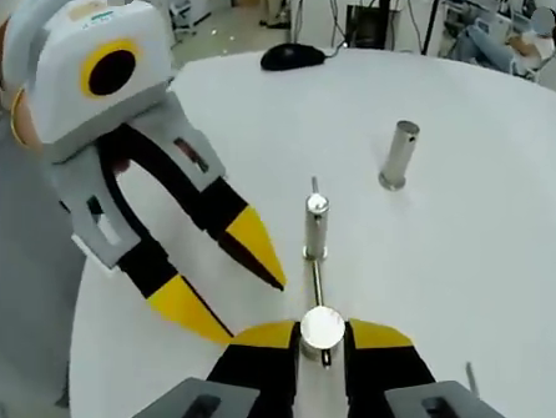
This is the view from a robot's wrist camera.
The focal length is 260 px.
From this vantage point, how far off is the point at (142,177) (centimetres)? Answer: Its depth is about 26.5 cm.
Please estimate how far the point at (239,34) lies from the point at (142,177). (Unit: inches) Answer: That's roughly 131.4 in.
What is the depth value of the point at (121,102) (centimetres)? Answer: About 10.3 cm from the camera.
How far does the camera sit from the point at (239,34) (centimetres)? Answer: The point at (239,34) sits about 278.9 cm away.
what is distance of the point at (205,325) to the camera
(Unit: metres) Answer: About 0.112 m.
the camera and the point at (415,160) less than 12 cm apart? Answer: No
